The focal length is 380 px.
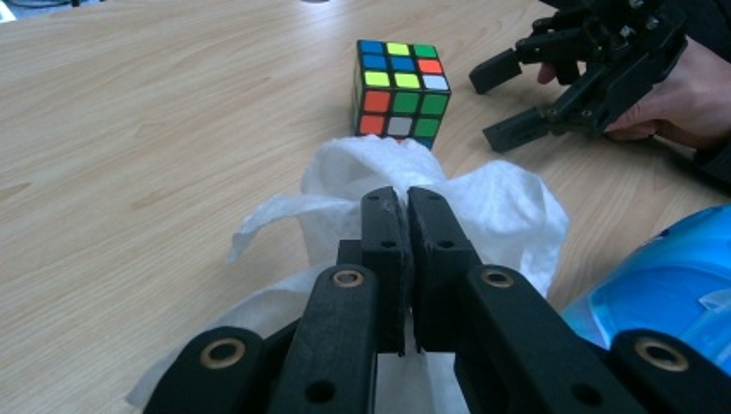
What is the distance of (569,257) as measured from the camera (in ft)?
0.76

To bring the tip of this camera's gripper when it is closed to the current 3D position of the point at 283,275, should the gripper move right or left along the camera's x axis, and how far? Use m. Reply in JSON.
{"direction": "left", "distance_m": 0.054}

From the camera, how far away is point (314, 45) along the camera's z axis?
350mm

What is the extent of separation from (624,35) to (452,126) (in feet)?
0.41

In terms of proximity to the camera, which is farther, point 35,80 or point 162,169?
point 35,80

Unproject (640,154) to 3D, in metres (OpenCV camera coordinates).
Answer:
(0.228, -0.044, 0.308)

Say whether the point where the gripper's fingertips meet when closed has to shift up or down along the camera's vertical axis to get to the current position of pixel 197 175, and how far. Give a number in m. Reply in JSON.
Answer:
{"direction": "up", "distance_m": 0.028}

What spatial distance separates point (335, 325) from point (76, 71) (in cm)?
33.6

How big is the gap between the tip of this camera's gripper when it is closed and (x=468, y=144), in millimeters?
196

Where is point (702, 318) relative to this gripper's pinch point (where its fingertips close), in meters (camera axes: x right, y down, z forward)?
(0.114, 0.033, 0.023)

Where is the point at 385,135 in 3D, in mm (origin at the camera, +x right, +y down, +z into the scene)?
(13, -48, 252)

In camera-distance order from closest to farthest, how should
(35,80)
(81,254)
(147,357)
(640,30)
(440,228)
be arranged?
(440,228) → (147,357) → (81,254) → (640,30) → (35,80)

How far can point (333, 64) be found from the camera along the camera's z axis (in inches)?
13.15

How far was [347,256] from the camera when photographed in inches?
3.53

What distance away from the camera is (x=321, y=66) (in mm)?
329

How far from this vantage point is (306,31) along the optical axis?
364mm

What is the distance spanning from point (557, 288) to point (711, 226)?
77 mm

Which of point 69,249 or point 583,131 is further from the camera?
point 583,131

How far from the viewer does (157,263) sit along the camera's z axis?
197 millimetres

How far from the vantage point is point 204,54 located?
320 millimetres

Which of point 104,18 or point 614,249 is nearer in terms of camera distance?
point 614,249

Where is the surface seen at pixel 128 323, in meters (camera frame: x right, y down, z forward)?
(-0.113, 0.055, 0.176)

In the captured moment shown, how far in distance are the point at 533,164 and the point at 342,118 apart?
150 millimetres

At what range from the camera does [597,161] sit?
0.29m

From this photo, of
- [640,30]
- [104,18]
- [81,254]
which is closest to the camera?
[81,254]

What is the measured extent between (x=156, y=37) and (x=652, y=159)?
43.6cm

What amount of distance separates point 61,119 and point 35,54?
0.09 m
